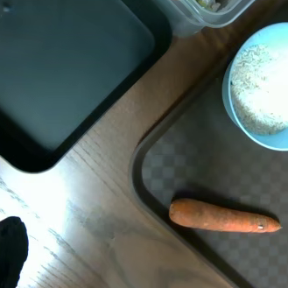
The black tray @ x=8, y=52 has a depth from the camera of 10in.
Aligning the TCP with the small light blue bowl @ x=284, y=83 requires a shift to the right.
The z-distance from the camera to the carrot @ x=222, y=216 is 11in.
To line the gripper up with the black tray @ x=8, y=52, it needs to move 6in left.
For alignment with the carrot @ x=222, y=216, the direction of travel is right.
